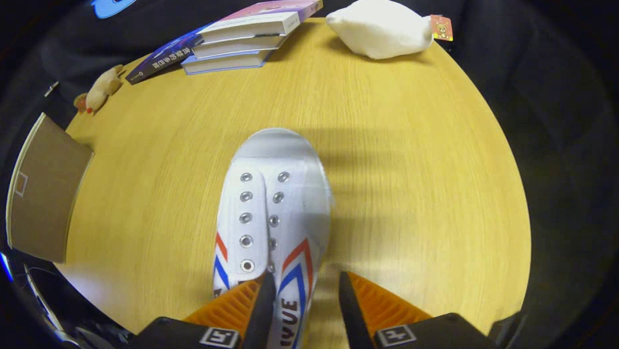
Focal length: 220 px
Prompt: Which is further into the scene, the worktop at (x=410, y=161) or point (x=388, y=274)?
Response: The worktop at (x=410, y=161), it's more distant.

Prompt: Along the viewing direction, how far away is point (x=389, y=196)? Roughly is fine.
Response: 19 cm or so.

Prompt: Which one is closer up, point (x=231, y=118) or point (x=211, y=184)?
Response: That's point (x=211, y=184).

Prompt: For this image, determine the depth of point (x=482, y=108). Roughly is fine.
Response: About 25 cm.

Prompt: the depth at point (x=456, y=123)? Roughly is fine.
Response: Its depth is about 23 cm.

Prompt: What's the camera's distance to point (x=264, y=225)? Roughly is fine.
Response: 14 cm from the camera.

